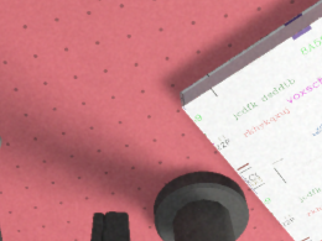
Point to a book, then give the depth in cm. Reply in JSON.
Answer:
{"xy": [312, 125], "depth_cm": 45.7}

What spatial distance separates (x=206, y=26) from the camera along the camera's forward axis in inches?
16.96

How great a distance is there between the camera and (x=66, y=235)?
543 mm

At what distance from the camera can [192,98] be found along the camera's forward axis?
44.5 cm

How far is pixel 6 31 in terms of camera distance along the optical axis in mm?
423

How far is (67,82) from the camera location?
0.450m

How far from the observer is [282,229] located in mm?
553
